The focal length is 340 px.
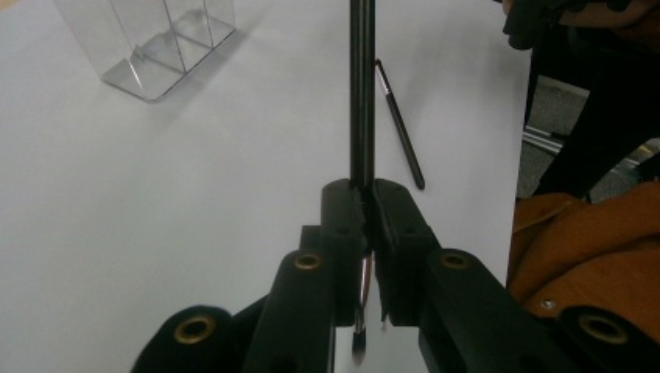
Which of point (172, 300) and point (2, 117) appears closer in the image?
point (172, 300)

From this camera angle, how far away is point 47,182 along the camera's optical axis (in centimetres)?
23.3

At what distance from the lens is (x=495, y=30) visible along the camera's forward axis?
407 mm

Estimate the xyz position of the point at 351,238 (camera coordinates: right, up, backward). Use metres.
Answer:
(0.005, -0.012, -0.076)

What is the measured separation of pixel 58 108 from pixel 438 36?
375 mm

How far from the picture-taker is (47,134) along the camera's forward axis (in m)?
0.25

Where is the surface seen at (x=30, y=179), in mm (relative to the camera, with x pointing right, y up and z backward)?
(-208, 5, -232)

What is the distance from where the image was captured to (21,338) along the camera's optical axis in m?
0.18

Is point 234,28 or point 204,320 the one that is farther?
point 234,28

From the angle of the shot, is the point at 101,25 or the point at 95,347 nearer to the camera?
the point at 95,347

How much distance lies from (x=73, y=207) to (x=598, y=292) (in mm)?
371

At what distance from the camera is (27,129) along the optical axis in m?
0.25

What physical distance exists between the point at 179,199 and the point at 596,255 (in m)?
0.33

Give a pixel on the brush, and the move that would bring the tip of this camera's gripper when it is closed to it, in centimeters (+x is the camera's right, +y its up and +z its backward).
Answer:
(358, 100), offset (-0.3, 2.8, 3.3)

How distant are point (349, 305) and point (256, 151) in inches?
8.21

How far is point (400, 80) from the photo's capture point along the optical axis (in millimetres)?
337

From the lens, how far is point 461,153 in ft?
0.98

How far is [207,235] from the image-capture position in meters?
0.23
